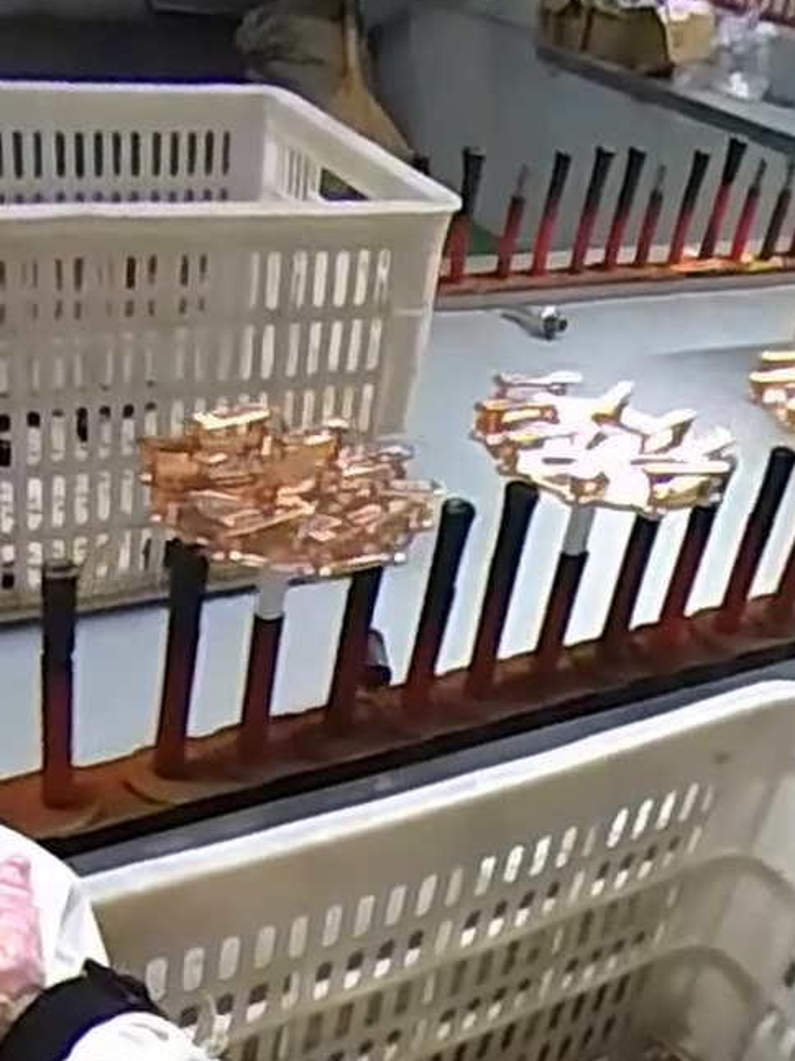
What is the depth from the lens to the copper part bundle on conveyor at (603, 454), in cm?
72.1
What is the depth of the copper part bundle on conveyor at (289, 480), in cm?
62.1
